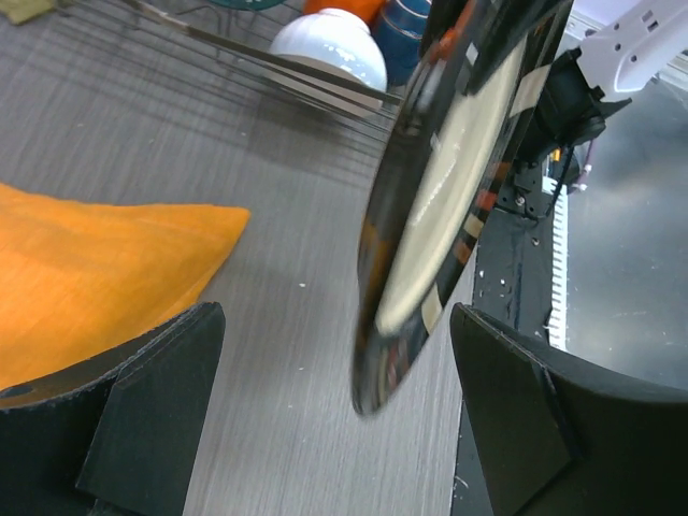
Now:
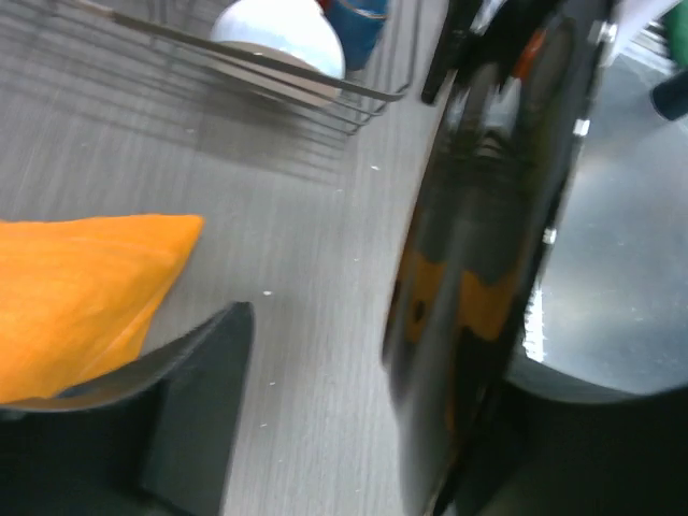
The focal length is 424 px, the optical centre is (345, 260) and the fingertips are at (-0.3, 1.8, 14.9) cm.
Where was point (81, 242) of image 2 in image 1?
[144, 223]
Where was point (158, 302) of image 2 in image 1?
[206, 281]
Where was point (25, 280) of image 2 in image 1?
[98, 249]
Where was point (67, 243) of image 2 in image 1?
[132, 223]
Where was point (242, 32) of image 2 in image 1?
[298, 47]
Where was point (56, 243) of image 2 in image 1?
[123, 222]
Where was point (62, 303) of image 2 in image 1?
[128, 271]
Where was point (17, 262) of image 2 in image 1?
[93, 235]
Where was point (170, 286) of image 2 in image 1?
[217, 268]
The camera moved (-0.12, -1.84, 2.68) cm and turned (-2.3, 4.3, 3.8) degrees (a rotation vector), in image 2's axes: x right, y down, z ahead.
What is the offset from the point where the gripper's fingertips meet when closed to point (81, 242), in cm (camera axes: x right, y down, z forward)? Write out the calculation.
Same point in image 1: (144, 223)
Lens distortion: small
Corrected for the turn = (144, 223) rotated by (2.3, -4.3, -3.8) degrees = (100, 219)
Disparity in y = 219 - 242 = -23 px
Pixels from centre = 219 - 260 = -41 px
Depth = (focal length * move down - pixels from centre * move ahead) / disparity = (424 * (-1.84) - (-41) * 2.68) / (-23) = (-780.16 - (-109.88)) / (-23) = -670.28 / (-23) = 29.1 cm
Right of the camera ≈ -18.4 cm
Down from the camera ≈ -1.3 cm
Offset = (right, down, depth) - fingertips = (-18.4, -1.3, 29.1) - (-0.3, 1.8, 14.9) = (-18.1, -3.1, 14.2) cm
Would closing now pinch that exact spot? no
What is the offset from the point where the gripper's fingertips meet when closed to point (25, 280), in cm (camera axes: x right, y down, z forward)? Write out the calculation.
Same point in image 1: (98, 249)
Lens distortion: small
Corrected for the turn = (98, 249) rotated by (2.3, -4.3, -3.8) degrees = (52, 249)
Disparity in y = 249 - 280 = -31 px
Pixels from centre = 249 - 260 = -11 px
Depth = (focal length * move down - pixels from centre * move ahead) / disparity = (424 * (-1.84) - (-11) * 2.68) / (-31) = (-780.16 - (-29.48)) / (-31) = -750.68 / (-31) = 24.2 cm
Right of the camera ≈ -18.5 cm
Down from the camera ≈ 1.1 cm
Offset = (right, down, depth) - fingertips = (-18.5, 1.1, 24.2) - (-0.3, 1.8, 14.9) = (-18.2, -0.7, 9.3) cm
Would closing now pinch that exact spot? no
